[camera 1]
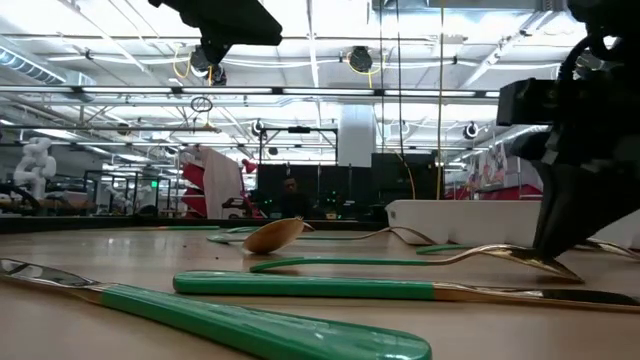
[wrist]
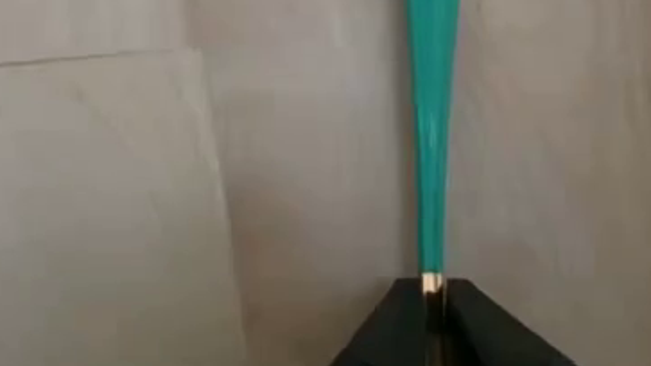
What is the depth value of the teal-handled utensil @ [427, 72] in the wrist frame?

11.0 centimetres

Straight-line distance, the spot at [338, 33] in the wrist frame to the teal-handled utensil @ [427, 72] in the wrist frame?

1.9 centimetres

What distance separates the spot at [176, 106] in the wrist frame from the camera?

10.8 centimetres

